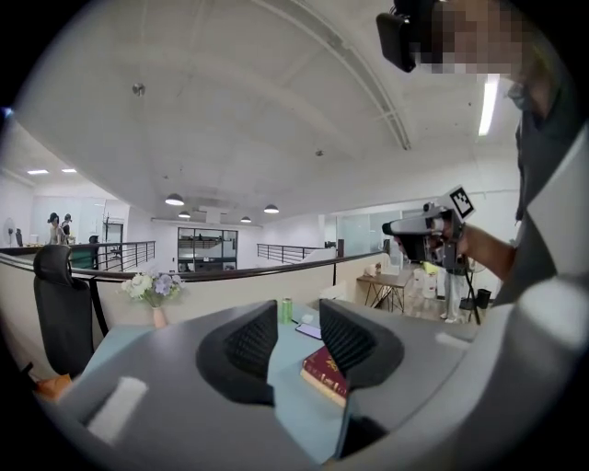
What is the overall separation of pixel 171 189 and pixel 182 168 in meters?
1.447

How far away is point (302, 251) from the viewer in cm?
499.5

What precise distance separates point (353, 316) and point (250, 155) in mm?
3985

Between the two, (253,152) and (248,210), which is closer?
(253,152)

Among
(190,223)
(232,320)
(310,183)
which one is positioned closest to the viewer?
(232,320)

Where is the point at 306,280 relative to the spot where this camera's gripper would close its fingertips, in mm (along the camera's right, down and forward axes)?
(64, 356, 1010)

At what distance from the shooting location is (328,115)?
212.5 centimetres

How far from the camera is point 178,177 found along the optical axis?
3.429 metres

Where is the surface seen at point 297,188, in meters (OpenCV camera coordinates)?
(0.011, -1.588, 4.894)

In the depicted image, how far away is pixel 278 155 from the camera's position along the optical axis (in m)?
3.365

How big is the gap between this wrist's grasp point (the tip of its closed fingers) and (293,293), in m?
1.013

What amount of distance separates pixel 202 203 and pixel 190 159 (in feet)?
8.300

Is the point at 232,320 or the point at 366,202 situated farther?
the point at 366,202

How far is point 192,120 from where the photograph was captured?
74.38 inches

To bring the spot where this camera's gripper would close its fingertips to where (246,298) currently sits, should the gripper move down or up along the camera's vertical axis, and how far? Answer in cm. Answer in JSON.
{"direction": "down", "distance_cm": 37.0}

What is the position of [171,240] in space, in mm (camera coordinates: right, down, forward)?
(-5543, 399, 4840)

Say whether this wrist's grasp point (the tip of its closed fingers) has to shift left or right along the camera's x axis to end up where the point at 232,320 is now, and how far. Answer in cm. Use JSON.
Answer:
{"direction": "left", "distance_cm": 4.3}

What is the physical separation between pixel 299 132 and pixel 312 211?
2407 mm

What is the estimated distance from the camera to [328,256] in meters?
3.644

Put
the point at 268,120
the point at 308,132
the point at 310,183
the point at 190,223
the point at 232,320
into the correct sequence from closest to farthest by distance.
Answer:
the point at 232,320, the point at 268,120, the point at 308,132, the point at 310,183, the point at 190,223

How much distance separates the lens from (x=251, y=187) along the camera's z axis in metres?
4.889

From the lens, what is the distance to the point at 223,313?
0.227 feet

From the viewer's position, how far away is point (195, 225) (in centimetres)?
518.1

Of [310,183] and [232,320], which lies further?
[310,183]

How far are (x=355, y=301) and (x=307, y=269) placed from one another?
1030mm

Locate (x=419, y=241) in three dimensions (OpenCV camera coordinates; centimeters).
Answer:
(24.9, 2.0, 22.9)

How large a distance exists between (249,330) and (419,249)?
33.0cm
